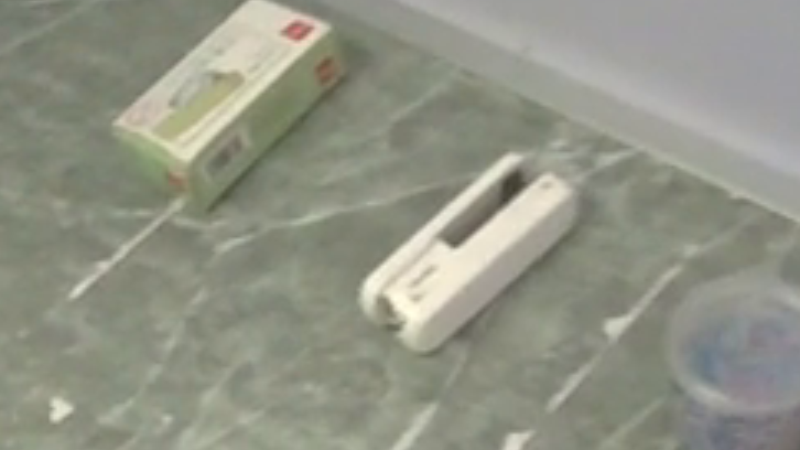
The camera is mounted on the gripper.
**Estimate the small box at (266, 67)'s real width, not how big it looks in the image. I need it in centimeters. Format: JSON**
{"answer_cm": 6.0}

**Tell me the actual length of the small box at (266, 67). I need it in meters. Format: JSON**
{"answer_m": 0.114}

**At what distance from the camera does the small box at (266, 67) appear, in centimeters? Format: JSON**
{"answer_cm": 64.5}

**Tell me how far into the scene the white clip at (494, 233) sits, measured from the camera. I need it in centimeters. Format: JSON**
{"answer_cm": 57.0}

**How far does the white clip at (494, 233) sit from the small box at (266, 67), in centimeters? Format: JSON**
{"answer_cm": 15.6}

